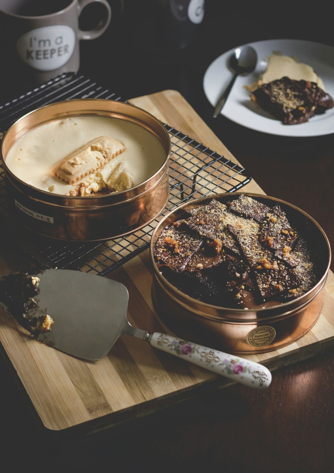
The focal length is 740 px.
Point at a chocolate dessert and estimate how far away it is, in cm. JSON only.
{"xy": [236, 255], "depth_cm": 71.4}
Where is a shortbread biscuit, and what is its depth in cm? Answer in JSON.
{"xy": [87, 159], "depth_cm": 77.5}
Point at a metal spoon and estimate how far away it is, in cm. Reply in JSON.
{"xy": [239, 67], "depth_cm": 102.1}
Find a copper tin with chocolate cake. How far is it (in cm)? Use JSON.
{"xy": [239, 272], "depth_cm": 70.0}
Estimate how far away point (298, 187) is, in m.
0.892
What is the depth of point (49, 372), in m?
0.686
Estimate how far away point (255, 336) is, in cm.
67.6
